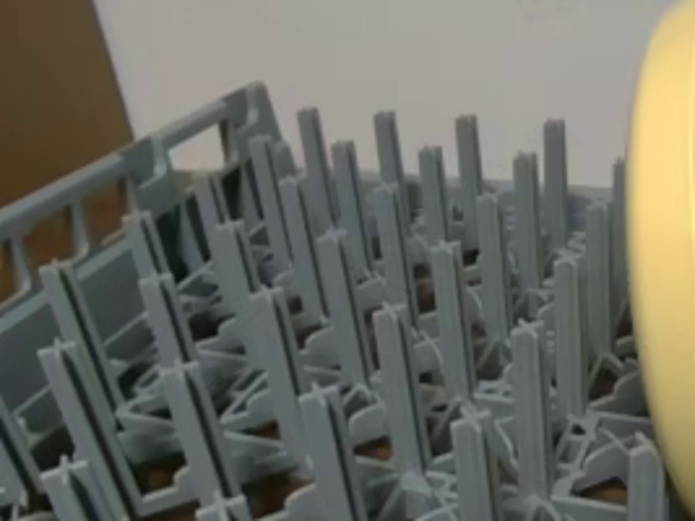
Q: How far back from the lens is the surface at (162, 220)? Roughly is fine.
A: 21 inches
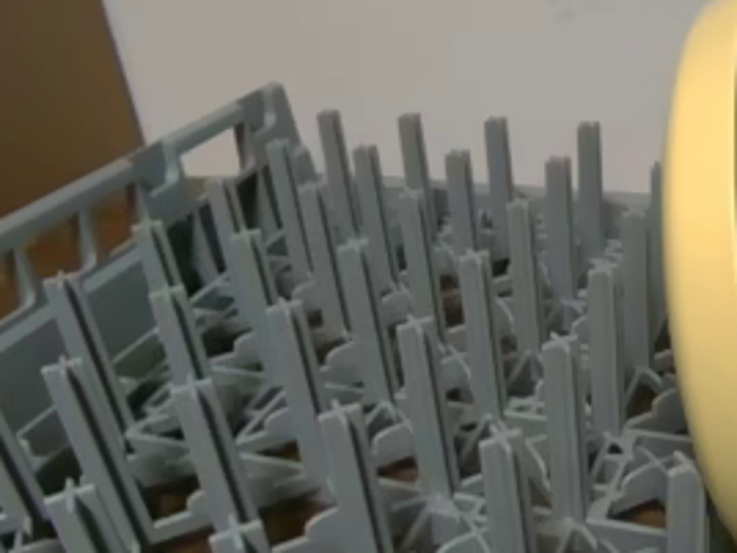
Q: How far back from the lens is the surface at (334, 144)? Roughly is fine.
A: 23 inches
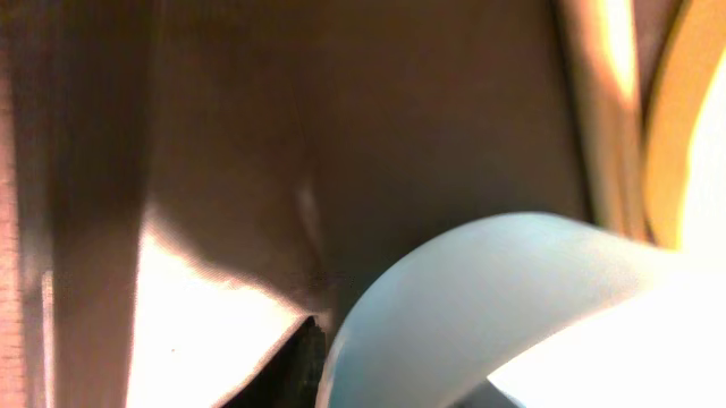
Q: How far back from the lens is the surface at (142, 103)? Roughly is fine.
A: 3 inches
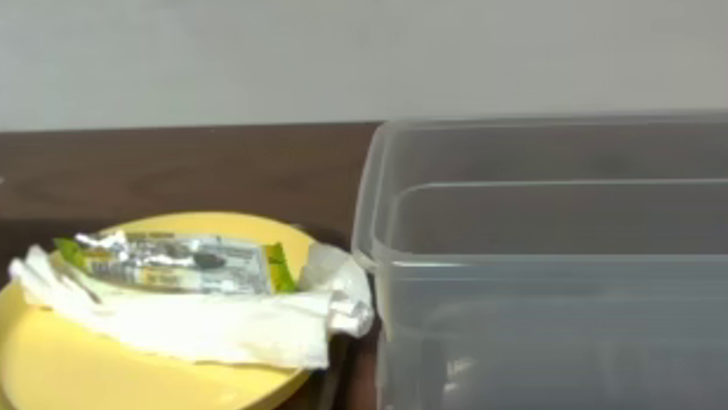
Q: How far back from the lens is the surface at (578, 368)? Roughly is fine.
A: 11 inches
